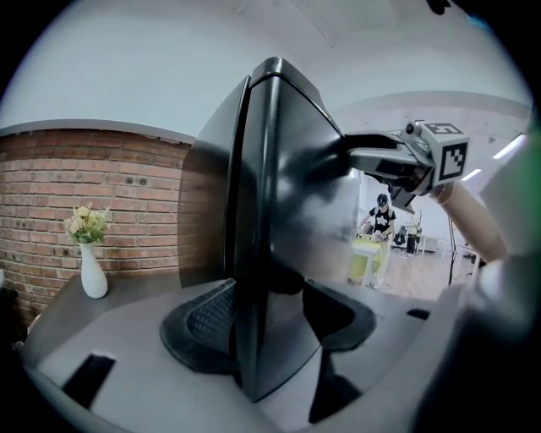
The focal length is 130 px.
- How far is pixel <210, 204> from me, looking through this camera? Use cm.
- The depth is 11 cm.
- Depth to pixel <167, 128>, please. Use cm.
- Maybe 42 cm.
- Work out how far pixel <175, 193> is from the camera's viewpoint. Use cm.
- 59 cm.
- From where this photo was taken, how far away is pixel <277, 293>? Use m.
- The camera is 0.08 m from pixel <277, 293>.
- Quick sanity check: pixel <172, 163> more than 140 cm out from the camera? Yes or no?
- No
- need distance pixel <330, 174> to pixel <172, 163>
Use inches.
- Around 30 in.
